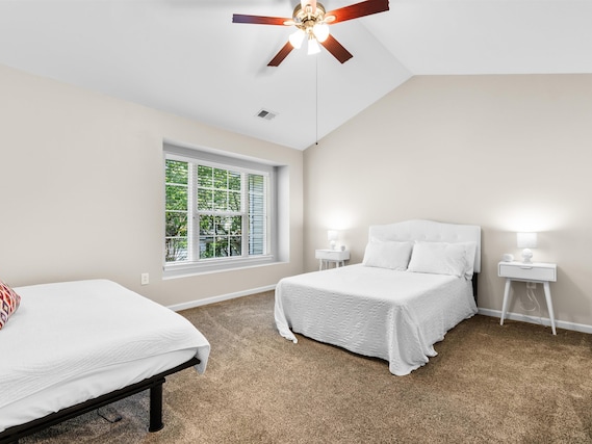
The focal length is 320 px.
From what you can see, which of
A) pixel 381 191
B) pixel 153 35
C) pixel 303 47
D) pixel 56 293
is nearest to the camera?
pixel 56 293

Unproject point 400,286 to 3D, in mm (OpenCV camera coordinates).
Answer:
(916, 569, 2828)

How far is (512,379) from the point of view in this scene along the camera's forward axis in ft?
7.18

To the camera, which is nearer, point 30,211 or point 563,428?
point 563,428

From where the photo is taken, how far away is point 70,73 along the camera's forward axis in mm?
2803

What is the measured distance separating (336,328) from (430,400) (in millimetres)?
913

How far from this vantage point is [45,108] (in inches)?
110

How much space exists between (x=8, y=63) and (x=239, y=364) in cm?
305

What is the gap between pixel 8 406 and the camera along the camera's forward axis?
114 centimetres

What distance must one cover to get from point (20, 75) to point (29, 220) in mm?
1227

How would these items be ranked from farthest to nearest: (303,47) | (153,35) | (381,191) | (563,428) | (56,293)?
(381,191) → (303,47) → (153,35) → (56,293) → (563,428)

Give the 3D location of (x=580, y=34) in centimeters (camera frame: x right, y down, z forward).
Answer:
(219, -144, 250)

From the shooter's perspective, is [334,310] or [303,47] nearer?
[334,310]

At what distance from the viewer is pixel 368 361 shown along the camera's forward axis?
2.45m

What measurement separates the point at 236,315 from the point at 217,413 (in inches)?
72.2

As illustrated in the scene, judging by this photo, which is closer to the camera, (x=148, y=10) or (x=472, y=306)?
(x=148, y=10)

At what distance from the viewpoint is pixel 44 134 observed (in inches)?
109

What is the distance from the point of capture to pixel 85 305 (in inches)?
75.9

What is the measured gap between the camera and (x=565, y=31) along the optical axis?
2498 mm

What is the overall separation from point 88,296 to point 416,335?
2.31m

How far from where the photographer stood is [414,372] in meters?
2.26

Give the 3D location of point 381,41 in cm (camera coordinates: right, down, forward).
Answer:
(90, -192, 341)

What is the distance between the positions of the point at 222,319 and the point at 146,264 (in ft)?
3.40
